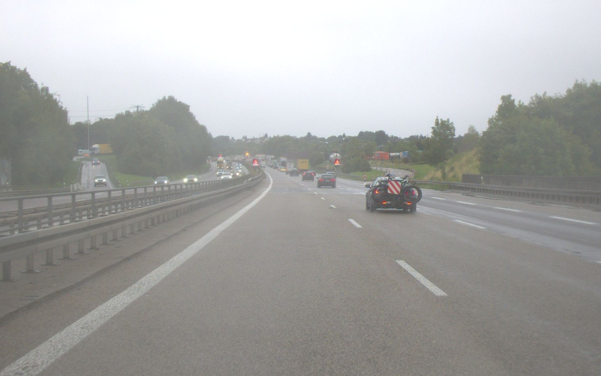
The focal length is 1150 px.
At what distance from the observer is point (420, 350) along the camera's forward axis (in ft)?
33.9

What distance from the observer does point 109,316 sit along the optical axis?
41.6 ft

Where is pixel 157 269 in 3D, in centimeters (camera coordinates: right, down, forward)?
(-239, 135, 1917)

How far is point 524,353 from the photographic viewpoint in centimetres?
1011

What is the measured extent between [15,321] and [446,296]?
233 inches

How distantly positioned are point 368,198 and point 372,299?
96.3ft

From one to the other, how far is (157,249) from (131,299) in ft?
28.6

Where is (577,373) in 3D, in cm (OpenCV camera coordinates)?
(224, 148, 926)

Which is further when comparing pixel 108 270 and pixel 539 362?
pixel 108 270

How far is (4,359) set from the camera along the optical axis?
31.7ft

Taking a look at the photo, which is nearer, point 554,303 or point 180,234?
point 554,303

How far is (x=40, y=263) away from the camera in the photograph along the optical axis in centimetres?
1662

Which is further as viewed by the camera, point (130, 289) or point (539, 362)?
point (130, 289)

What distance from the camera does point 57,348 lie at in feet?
33.7

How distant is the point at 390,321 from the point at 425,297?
268 cm

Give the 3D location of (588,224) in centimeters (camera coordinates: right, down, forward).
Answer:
(953, 119, 3793)

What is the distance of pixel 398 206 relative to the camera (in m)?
43.6

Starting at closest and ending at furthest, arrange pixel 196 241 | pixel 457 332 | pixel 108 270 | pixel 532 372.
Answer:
1. pixel 532 372
2. pixel 457 332
3. pixel 108 270
4. pixel 196 241

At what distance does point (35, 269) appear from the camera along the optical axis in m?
16.9

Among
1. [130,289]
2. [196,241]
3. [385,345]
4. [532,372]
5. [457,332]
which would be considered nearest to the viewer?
[532,372]

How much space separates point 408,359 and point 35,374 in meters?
3.06

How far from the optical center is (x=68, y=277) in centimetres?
1668

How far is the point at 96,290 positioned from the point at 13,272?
3.68 feet
